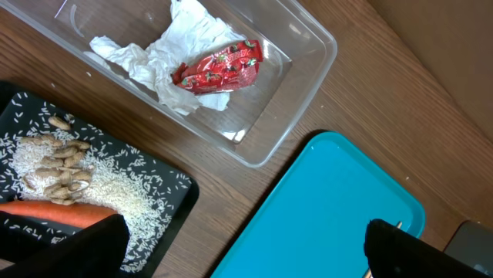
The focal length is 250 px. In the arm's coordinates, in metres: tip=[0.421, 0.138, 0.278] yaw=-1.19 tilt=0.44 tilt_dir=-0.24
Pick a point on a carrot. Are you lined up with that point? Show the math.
Carrot: pixel (79, 215)
Where the gripper would land: (196, 143)
Offset right in the picture ~ -0.151 m
Offset up in the picture ~ -0.089 m
Picture right, in the arm's axes = (cos(yaw), sin(yaw)) = (cos(-1.19), sin(-1.19)) = (0.372, -0.928)
Picture up, in the arm's axes = (-sin(yaw), cos(yaw)) = (0.928, 0.372)
Move = offset right * picture right + offset up * picture up = -0.151 * (0.372, -0.928) + (-0.089) * (0.928, 0.372) = (-0.139, 0.107) m
New position = tip + move = (0.421, 0.138) + (-0.139, 0.107) = (0.282, 0.245) m
Length of the move = sqrt((-0.139)**2 + 0.107**2) = 0.175 m
Lined up (within 0.02 m)? 0.175 >= 0.02, so no
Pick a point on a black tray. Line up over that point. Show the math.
Black tray: pixel (182, 198)
Where the gripper would land: (196, 143)
Offset right in the picture ~ -0.021 m
Offset up in the picture ~ -0.080 m
Picture right, in the arm's axes = (cos(yaw), sin(yaw)) = (cos(-1.19), sin(-1.19)) = (0.372, -0.928)
Picture up, in the arm's axes = (-sin(yaw), cos(yaw)) = (0.928, 0.372)
Move = offset right * picture right + offset up * picture up = -0.021 * (0.372, -0.928) + (-0.080) * (0.928, 0.372) = (-0.082, -0.010) m
New position = tip + move = (0.421, 0.138) + (-0.082, -0.010) = (0.339, 0.128) m
Length of the move = sqrt((-0.082)**2 + (-0.010)**2) = 0.083 m
Lined up before the move (within 0.02 m)? 0.083 >= 0.02, so no
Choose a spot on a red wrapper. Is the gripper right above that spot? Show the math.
Red wrapper: pixel (225, 72)
Where the gripper would land: (196, 143)
Offset right in the picture ~ 0.032 m
Offset up in the picture ~ 0.094 m
Picture right, in the arm's axes = (cos(yaw), sin(yaw)) = (cos(-1.19), sin(-1.19)) = (0.372, -0.928)
Picture up, in the arm's axes = (-sin(yaw), cos(yaw)) = (0.928, 0.372)
Move = offset right * picture right + offset up * picture up = 0.032 * (0.372, -0.928) + 0.094 * (0.928, 0.372) = (0.099, 0.005) m
New position = tip + move = (0.421, 0.138) + (0.099, 0.005) = (0.520, 0.143) m
Length of the move = sqrt(0.099**2 + 0.005**2) = 0.099 m
Lined up (within 0.02 m)? 0.099 >= 0.02, so no
